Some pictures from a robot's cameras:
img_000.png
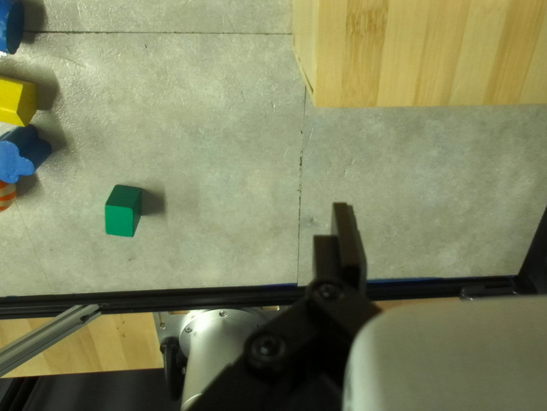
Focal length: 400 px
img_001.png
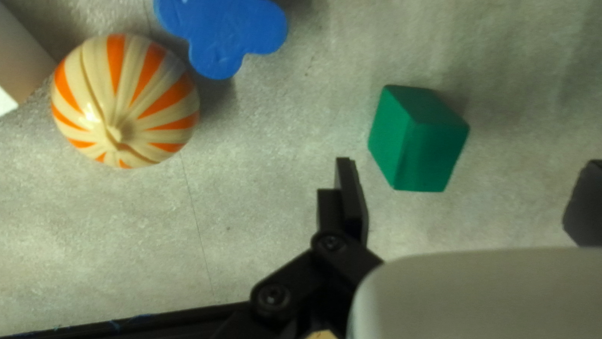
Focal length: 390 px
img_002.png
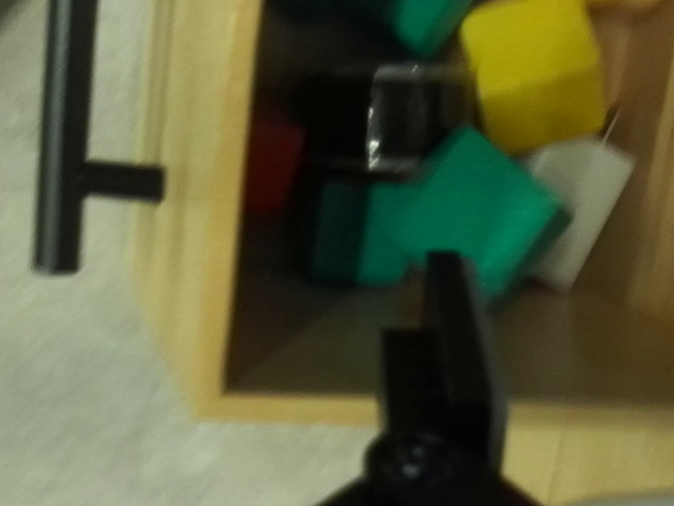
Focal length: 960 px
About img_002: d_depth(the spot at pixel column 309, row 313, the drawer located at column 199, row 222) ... 0.072 meters
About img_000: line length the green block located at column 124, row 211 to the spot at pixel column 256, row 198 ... 0.139 meters
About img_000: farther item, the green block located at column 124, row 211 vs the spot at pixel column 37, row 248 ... the spot at pixel column 37, row 248
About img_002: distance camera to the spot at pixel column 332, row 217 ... 0.307 meters
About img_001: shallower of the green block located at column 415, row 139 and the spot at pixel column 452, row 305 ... the spot at pixel column 452, row 305
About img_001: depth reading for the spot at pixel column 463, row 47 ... 0.192 meters
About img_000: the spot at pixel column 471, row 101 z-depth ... 0.240 meters
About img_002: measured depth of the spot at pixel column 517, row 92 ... 0.313 meters
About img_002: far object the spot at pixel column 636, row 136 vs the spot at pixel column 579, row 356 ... the spot at pixel column 636, row 136
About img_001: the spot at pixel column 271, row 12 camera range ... 0.130 meters
